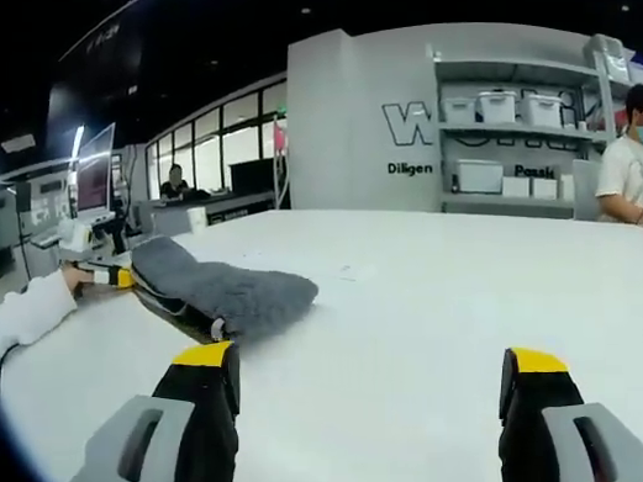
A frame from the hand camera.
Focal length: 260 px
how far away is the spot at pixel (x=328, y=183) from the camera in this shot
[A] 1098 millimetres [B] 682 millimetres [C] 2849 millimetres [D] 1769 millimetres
C
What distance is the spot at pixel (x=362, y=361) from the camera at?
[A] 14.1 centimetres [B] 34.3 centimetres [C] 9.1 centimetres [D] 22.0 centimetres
D
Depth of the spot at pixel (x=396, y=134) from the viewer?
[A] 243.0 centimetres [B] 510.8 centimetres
A
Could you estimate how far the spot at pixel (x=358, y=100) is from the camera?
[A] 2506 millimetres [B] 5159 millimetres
A
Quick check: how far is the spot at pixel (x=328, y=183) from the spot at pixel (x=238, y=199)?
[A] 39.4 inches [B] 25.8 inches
A
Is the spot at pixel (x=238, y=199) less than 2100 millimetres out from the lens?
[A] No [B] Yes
A
